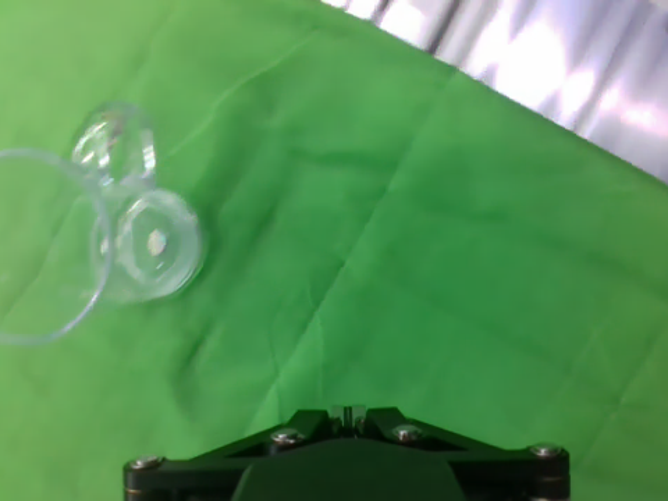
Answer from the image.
the cup at [54, 240] z distance from camera - 44.6 cm.
the point at [283, 29] z distance from camera - 40.3 cm.
the point at [184, 80] z distance from camera - 42.0 cm.
the point at [45, 263] z distance from camera - 44.8 cm.
the point at [210, 365] z distance from camera - 42.2 cm.
the point at [96, 212] z distance from camera - 43.8 cm.
the point at [267, 375] distance from viewpoint - 41.3 cm.
